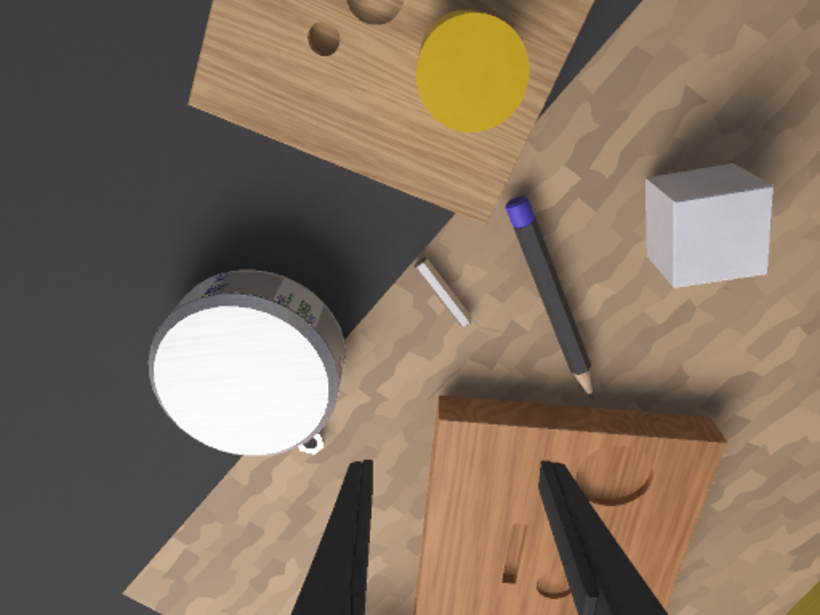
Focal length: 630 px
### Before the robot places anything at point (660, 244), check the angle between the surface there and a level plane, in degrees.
90

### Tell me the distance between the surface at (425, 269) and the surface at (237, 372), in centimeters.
9.4

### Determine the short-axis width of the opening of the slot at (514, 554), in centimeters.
0.8

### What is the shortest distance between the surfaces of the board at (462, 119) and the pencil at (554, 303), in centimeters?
0.6

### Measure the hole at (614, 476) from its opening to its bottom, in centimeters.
0.5

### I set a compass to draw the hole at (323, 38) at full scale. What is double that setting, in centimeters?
1.2

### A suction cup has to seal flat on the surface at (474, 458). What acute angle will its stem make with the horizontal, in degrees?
90

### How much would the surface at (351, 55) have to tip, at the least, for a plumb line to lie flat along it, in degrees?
90

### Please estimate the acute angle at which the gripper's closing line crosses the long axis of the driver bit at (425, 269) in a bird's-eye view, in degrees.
53

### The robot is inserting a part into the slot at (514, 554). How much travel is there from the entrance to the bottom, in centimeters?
0.6

